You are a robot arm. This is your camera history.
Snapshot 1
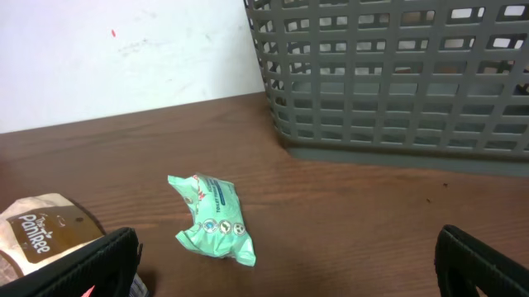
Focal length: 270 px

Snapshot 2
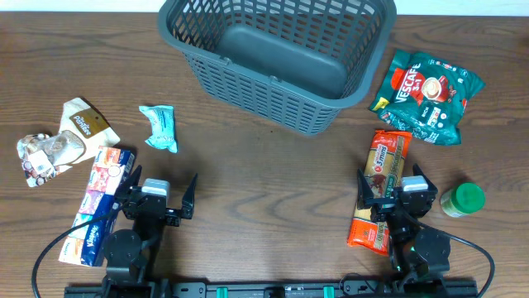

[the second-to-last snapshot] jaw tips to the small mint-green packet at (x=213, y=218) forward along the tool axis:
14 centimetres
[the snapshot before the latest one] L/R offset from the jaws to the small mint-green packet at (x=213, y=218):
5 centimetres to the left
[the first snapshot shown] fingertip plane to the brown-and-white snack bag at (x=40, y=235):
14 centimetres
